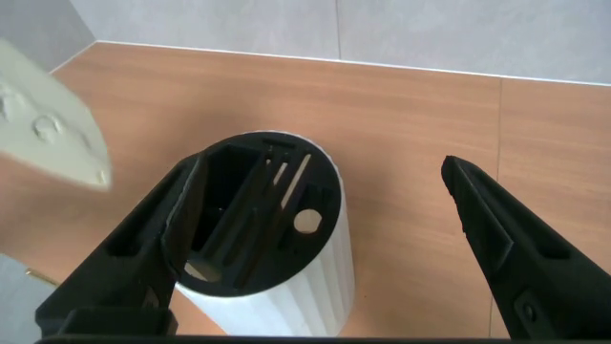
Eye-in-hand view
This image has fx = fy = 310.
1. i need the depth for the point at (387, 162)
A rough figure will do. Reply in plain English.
Looks like 0.51 metres.
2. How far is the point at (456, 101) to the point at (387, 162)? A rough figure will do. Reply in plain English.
My estimate is 0.18 metres.
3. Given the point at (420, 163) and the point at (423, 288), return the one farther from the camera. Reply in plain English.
The point at (420, 163) is deeper.
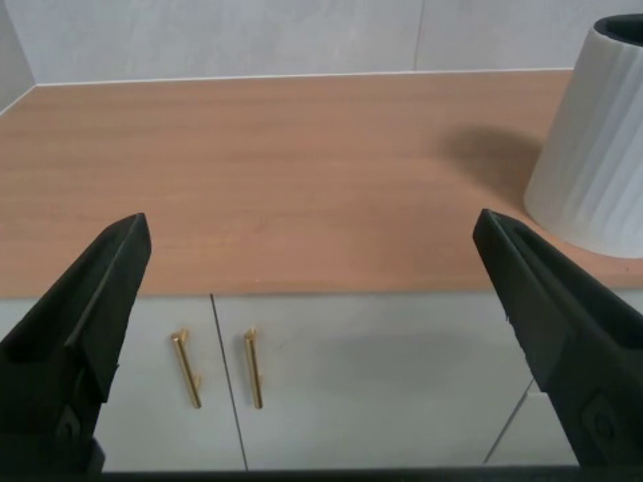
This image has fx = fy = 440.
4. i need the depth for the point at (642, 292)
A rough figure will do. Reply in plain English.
Looks like 0.46 metres.
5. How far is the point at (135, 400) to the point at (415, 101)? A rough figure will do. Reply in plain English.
My estimate is 0.65 metres.
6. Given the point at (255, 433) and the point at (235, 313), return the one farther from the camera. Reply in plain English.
The point at (255, 433) is deeper.
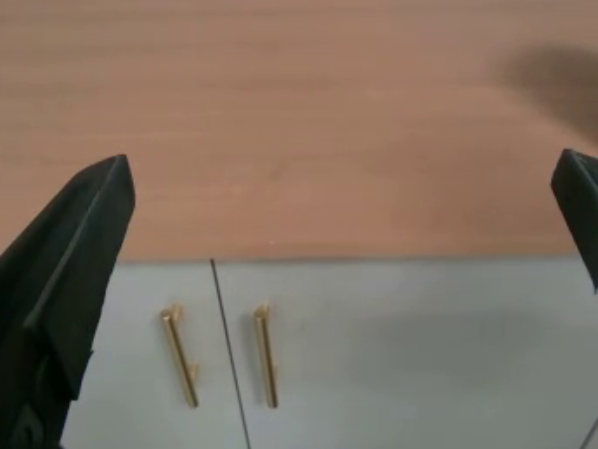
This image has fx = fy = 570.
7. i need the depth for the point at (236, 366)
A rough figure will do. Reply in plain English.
Looks like 0.53 metres.
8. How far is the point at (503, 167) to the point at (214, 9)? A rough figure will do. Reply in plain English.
My estimate is 0.49 metres.
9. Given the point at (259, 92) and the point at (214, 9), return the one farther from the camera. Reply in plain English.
The point at (214, 9) is deeper.
